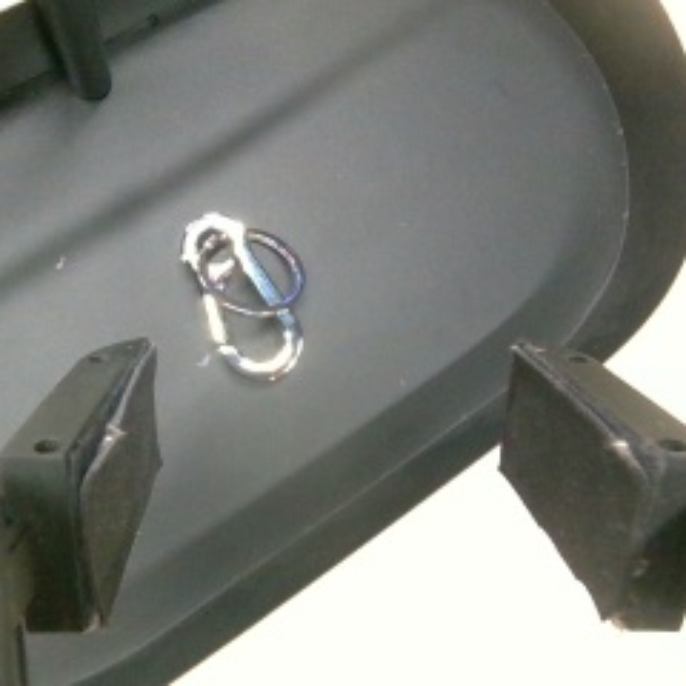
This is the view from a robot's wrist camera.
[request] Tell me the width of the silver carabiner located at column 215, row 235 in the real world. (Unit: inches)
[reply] Probably around 1.1 in.
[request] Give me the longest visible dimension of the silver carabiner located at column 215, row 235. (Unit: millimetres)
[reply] Around 48 mm long.
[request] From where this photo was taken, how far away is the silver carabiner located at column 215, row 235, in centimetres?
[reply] About 17.8 cm.
